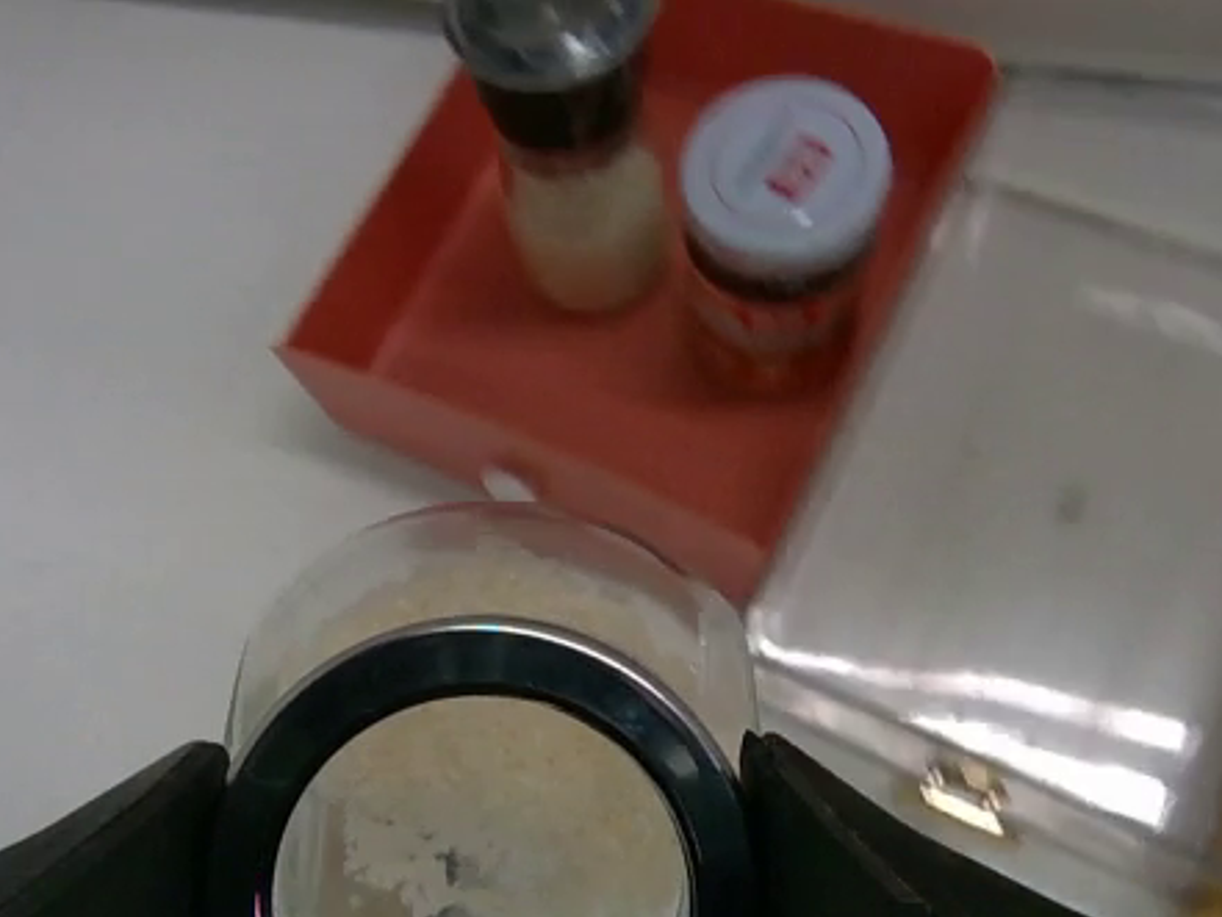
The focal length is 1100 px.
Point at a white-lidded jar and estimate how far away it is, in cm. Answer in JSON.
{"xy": [788, 156], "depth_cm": 32.1}
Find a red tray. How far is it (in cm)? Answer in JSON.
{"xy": [425, 347], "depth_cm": 43.2}
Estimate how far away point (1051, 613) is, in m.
0.368
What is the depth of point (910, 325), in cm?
40.3
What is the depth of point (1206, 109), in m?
0.408
